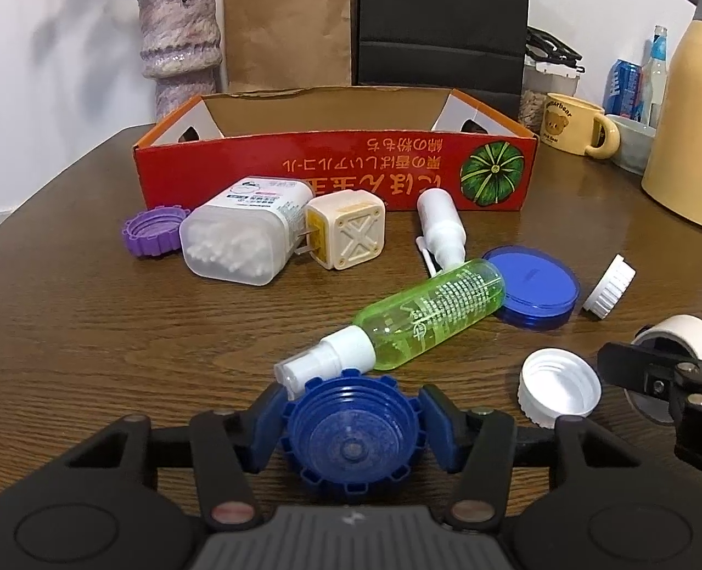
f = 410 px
Query: Relative to the camera, is the surface at (666, 431) nearer than the surface at (82, 140)?
Result: Yes
Query: Let me know the depth of the surface at (291, 427). (Unit: centimeters)
Result: 13.1 centimeters
Query: Please tell me the depth of the surface at (459, 140) as seen from the camera. (Unit: centimeters)
Result: 30.1 centimeters
Query: How far into the scene is the surface at (87, 95), counting from the camera in centimeters?
Result: 63.0 centimeters
